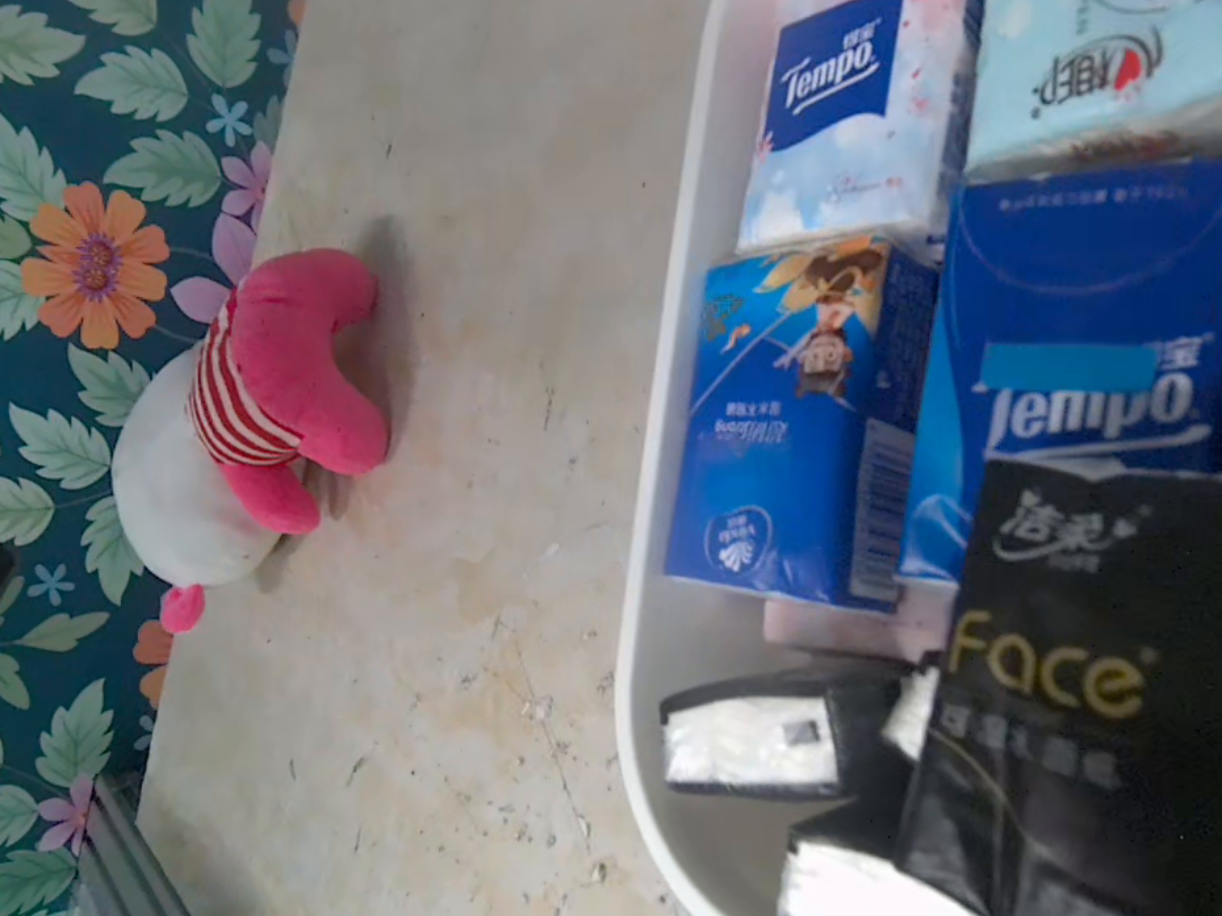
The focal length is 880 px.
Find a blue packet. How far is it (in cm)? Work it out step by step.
Pixel: (810, 362)
Edge pixels: (779, 594), (825, 246)
Size in the image = √((825 - 779)² + (594 - 246)²) = 351 px
True size ≈ 7.0 cm
Distance from the camera = focal length · true size / size in the image = 880 · 7.0 / 351 = 17.5 cm
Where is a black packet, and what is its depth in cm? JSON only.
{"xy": [1151, 597], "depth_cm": 11.8}
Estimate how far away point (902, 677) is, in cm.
16.8
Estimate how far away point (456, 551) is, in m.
0.377
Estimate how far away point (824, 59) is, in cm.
19.6
